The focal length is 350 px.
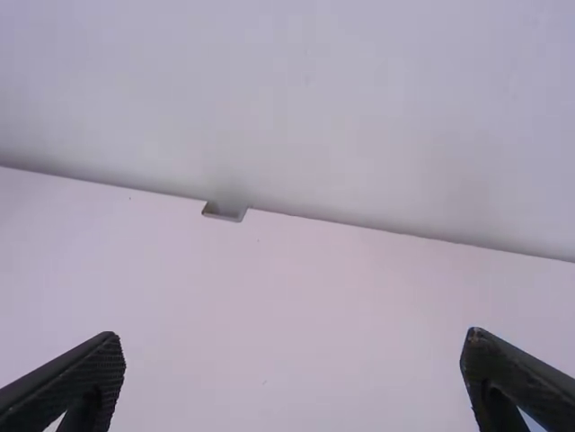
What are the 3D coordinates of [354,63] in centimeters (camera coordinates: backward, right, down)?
(-37.5, 7.0, -16.7)

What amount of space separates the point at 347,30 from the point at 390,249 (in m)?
0.276

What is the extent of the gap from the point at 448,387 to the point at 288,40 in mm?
397

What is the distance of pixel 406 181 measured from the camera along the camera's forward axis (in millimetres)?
464

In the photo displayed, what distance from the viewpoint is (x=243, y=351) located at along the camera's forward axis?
382 mm

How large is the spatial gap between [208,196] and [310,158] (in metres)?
0.191

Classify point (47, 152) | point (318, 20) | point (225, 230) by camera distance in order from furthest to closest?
point (47, 152) > point (225, 230) > point (318, 20)

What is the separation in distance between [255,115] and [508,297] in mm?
386

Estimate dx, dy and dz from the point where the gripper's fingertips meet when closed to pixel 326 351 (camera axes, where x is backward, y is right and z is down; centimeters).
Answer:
(-28.7, 4.0, 10.7)

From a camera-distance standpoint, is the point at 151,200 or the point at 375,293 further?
the point at 151,200

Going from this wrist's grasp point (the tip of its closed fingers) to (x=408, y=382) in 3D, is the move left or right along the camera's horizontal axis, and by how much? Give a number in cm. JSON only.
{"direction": "right", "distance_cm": 12.2}

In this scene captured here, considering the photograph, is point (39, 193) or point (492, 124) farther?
point (39, 193)

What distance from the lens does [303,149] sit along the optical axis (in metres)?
0.469

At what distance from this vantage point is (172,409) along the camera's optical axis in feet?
1.122

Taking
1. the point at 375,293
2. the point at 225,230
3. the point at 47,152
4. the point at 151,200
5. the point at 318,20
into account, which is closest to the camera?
the point at 318,20

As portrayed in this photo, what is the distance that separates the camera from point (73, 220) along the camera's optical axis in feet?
1.698

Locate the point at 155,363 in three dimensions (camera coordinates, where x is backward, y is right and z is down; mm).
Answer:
(-373, -141, 152)

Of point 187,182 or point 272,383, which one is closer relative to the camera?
point 272,383

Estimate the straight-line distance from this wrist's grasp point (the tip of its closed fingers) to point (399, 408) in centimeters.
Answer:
30.8

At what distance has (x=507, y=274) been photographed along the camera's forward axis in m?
0.452

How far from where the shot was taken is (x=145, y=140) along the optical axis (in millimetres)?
523

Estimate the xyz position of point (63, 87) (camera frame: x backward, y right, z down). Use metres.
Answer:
(-0.490, -0.317, -0.186)

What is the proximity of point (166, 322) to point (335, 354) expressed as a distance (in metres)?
0.195

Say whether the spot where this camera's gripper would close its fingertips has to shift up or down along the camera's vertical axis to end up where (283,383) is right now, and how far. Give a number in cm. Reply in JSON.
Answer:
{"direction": "down", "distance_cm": 13.2}

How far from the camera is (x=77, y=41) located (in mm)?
434

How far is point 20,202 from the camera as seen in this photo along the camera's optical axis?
54.3cm

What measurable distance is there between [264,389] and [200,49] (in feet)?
1.244
